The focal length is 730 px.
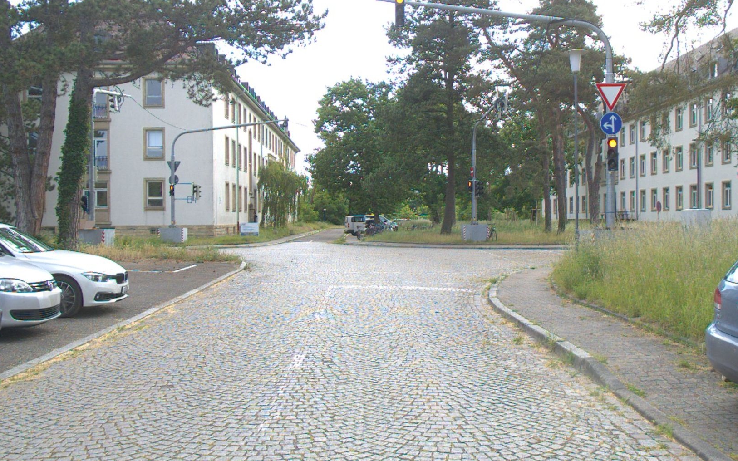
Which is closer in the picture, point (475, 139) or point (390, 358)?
point (390, 358)

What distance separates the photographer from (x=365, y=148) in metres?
59.6

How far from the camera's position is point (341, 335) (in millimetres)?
9649

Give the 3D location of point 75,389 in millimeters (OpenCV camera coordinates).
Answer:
(-2745, 1415, 6938)

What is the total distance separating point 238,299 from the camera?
47.3ft

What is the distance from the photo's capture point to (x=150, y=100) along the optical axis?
58.4m

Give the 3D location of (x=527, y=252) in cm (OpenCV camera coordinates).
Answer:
(697, 93, 3217)

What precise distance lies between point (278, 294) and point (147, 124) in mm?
40978

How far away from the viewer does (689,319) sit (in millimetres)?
8684

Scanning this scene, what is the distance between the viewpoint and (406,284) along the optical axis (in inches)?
675

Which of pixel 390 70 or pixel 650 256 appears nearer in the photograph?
pixel 650 256

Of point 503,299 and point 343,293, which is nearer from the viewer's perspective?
point 503,299

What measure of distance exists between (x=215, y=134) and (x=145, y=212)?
728 cm

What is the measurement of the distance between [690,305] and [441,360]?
122 inches

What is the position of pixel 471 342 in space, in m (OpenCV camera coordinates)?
(1.27, 1.33, 9.06)

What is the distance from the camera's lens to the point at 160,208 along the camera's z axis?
52898mm

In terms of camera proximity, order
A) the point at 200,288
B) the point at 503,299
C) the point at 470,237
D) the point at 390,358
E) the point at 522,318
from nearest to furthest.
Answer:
the point at 390,358, the point at 522,318, the point at 503,299, the point at 200,288, the point at 470,237

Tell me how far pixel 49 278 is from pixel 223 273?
35.0 feet

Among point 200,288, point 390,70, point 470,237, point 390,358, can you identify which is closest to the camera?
point 390,358

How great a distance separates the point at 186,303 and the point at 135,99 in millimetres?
41817

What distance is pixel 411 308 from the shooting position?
12.7 meters

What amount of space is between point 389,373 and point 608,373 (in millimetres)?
2145

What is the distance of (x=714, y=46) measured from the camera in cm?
2191
